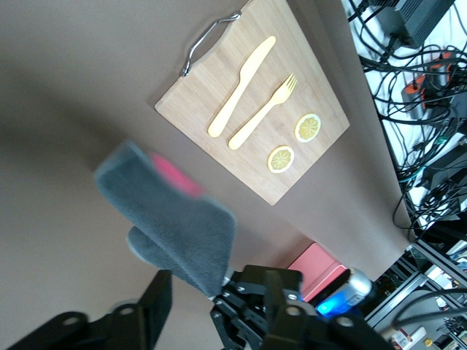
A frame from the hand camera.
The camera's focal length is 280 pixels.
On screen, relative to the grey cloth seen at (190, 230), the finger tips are lower.
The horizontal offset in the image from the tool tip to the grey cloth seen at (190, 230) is 4.5 cm to the left.
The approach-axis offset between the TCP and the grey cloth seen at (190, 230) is 17.8 cm.
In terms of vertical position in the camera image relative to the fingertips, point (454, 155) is further up.
